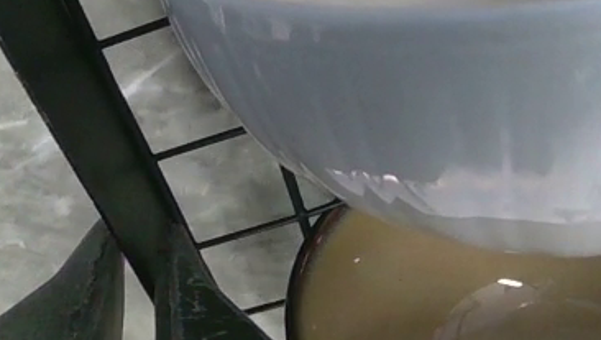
Input: From the camera's viewpoint, is point <385, 255> closer in than point <237, 197>?
Output: Yep.
Input: From the camera's viewpoint, is point <114, 59> closer in than point <61, 229>?
Output: Yep.
Input: From the camera's viewpoint, is point <51, 227> closer in than point <128, 50>?
Output: Nope.
Input: How far from the camera would you say point <168, 173> is?
Output: 22.1 centimetres.
